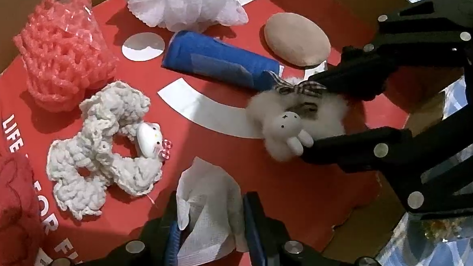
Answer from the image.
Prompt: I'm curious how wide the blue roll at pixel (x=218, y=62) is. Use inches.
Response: 1.0 in.

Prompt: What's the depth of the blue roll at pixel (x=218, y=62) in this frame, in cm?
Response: 15.1 cm.

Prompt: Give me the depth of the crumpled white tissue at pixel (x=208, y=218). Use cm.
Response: 9.9 cm.

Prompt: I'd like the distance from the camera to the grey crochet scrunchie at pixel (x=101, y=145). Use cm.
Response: 10.0 cm.

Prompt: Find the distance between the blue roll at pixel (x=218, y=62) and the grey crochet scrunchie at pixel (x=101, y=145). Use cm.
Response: 8.8 cm.

